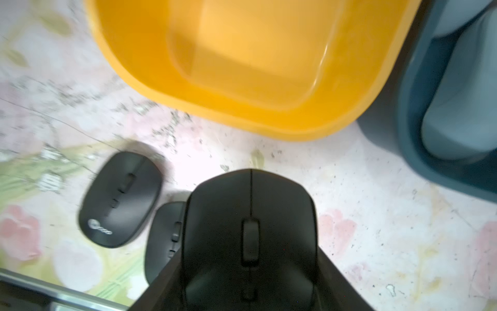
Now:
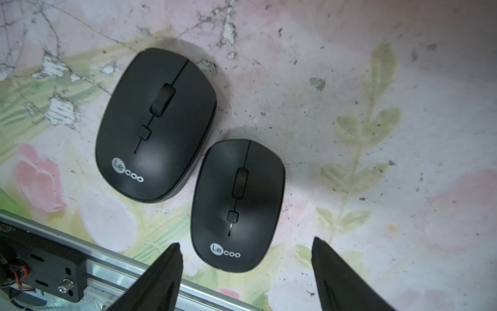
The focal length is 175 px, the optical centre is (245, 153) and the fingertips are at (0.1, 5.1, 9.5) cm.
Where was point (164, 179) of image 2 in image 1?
[126, 231]
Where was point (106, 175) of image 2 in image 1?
[82, 229]
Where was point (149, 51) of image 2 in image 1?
[120, 154]
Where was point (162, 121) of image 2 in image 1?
[126, 196]
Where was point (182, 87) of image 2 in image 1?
[140, 175]
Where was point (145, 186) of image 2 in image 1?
[112, 236]
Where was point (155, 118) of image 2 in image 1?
[122, 193]
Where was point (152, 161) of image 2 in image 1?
[118, 220]
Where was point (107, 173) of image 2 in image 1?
[83, 228]
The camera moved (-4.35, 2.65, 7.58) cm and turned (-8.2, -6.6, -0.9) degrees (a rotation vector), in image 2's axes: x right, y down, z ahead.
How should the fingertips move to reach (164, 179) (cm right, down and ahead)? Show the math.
In image 1: (126, 231)
Lens distortion: small, but non-square pixels can throw off triangulation
Estimated depth ≈ 10.6 cm
Right of the camera = (x - centre x) · depth / focal length = (164 - 245) · 10.6 / 175 = -4.9 cm
Down from the camera = (y - centre y) · depth / focal length = (179 - 153) · 10.6 / 175 = 1.6 cm
From the fingertips = (right, down, depth) - fingertips = (-4.9, 1.6, 10.6) - (0.1, 5.1, 9.5) = (-5.0, -3.5, 1.1) cm
Between the fingers? no
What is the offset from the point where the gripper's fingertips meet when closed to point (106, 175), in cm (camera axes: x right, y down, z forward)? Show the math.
In image 1: (82, 229)
Lens distortion: small, but non-square pixels can throw off triangulation
Estimated depth ≈ 10.8 cm
Right of the camera = (x - centre x) · depth / focal length = (106 - 245) · 10.8 / 175 = -8.6 cm
Down from the camera = (y - centre y) · depth / focal length = (175 - 153) · 10.8 / 175 = 1.4 cm
From the fingertips = (right, down, depth) - fingertips = (-8.6, 1.4, 10.8) - (0.1, 5.1, 9.5) = (-8.7, -3.7, 1.3) cm
Between the fingers? no
